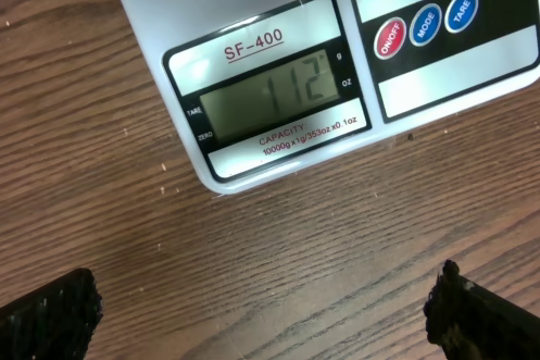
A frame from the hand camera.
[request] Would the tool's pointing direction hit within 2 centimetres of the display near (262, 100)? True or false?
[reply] false
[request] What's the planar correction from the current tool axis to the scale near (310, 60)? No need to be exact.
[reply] right 2 centimetres; up 5 centimetres
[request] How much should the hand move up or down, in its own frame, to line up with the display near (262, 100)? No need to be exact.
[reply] up 3 centimetres
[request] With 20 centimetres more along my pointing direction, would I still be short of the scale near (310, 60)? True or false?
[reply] false
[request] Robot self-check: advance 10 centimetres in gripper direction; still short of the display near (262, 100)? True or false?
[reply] false
